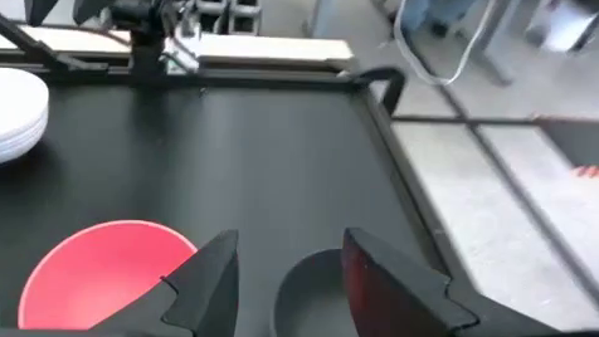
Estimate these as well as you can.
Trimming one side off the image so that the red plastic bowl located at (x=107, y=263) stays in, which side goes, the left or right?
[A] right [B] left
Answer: A
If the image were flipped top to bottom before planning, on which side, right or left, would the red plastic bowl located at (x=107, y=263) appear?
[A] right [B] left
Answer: B
